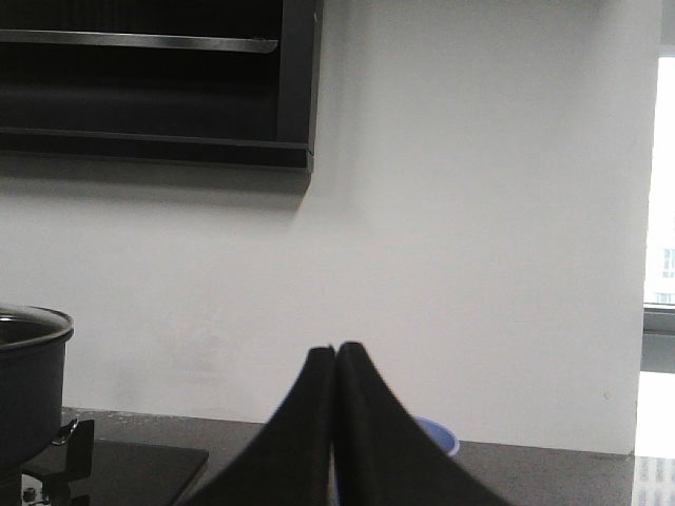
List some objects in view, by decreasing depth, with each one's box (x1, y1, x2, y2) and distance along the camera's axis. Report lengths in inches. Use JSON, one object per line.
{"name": "black wall cabinet", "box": [0, 0, 321, 172], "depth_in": 23.4}
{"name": "black cooking pot", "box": [0, 304, 73, 470], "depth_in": 13.6}

